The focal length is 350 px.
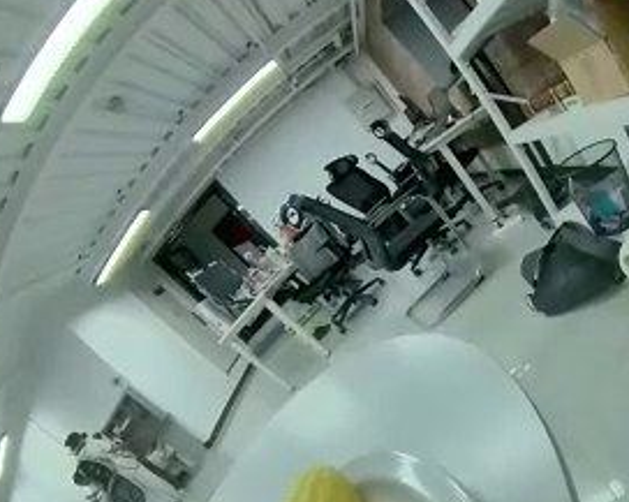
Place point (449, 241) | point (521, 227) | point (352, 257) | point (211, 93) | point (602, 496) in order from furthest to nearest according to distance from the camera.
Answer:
point (211, 93)
point (352, 257)
point (449, 241)
point (521, 227)
point (602, 496)

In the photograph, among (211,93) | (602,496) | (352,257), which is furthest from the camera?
(211,93)

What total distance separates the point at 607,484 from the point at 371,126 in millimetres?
3030

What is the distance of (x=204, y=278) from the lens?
129.26 inches

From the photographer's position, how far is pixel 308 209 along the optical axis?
73.45 inches

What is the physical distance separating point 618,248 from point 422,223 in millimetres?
1001

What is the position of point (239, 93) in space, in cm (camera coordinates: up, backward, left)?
(160.7, -399.8, 83.7)

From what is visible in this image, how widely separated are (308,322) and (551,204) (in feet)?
9.034

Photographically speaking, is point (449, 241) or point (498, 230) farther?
point (449, 241)

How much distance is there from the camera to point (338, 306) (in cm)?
333.4

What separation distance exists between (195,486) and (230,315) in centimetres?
204.2

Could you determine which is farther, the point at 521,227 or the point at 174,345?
the point at 174,345

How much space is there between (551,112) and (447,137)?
1317mm

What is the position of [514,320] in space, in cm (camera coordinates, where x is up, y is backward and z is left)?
(-24.5, -121.9, -76.7)

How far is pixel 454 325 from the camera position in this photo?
1.600 meters

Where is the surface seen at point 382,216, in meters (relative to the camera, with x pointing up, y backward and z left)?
(0.168, -1.714, -0.308)

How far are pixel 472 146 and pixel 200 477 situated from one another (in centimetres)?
422.9

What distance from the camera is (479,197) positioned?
2.332m

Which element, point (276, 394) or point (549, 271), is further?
point (276, 394)

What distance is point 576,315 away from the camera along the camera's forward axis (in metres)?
0.934

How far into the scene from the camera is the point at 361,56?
470.5cm

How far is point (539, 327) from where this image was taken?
1054mm

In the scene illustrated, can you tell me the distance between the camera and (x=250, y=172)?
538.2 centimetres
